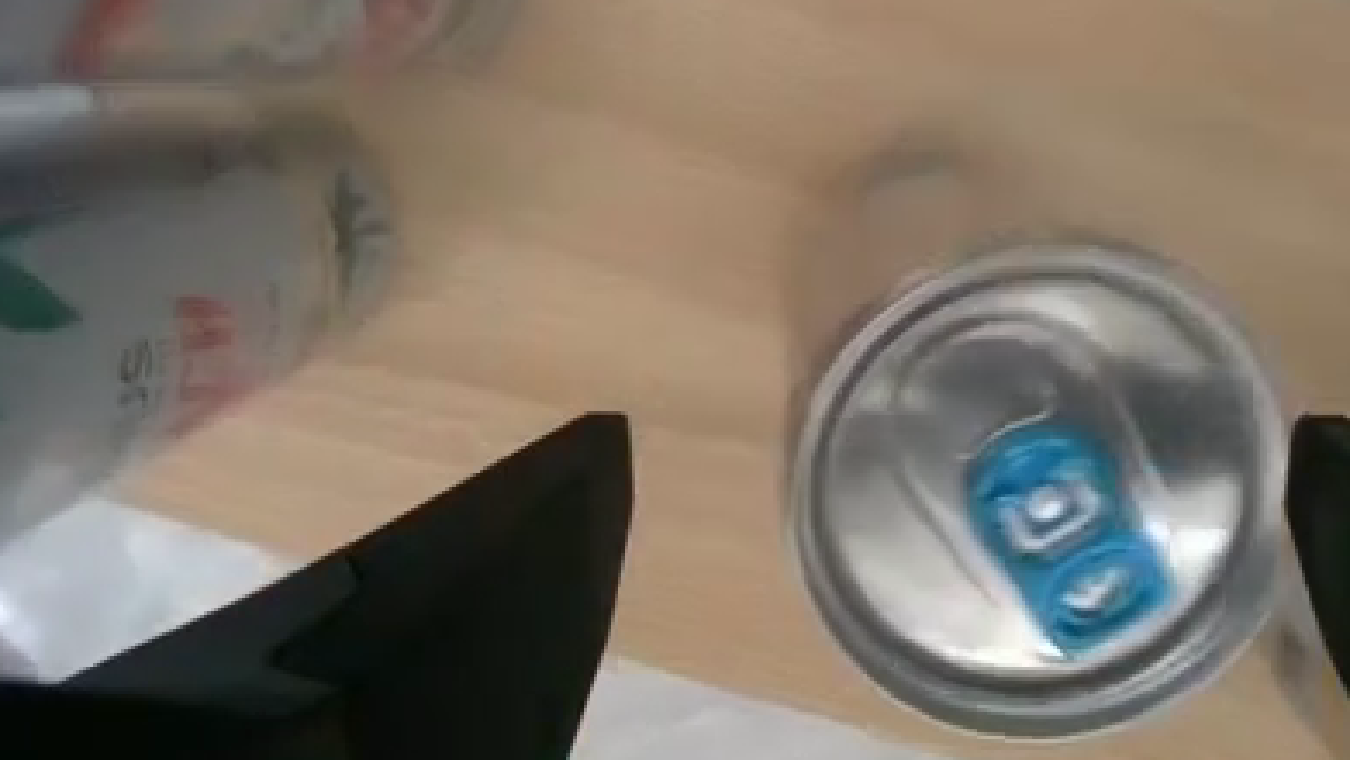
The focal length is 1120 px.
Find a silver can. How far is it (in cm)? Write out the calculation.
Location: (1037, 457)
Opposite edges: (1020, 737), (1049, 234)
Apparent size = sqrt((1049 - 1020)^2 + (737 - 234)^2) = 504 px
Real size: about 5.2 cm
Depth = focal length * real size / apparent size = 1120 * 5.2 / 504 = 11.6 cm
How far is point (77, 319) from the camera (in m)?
0.128
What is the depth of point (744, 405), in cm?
24.5
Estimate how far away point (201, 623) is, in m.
0.066
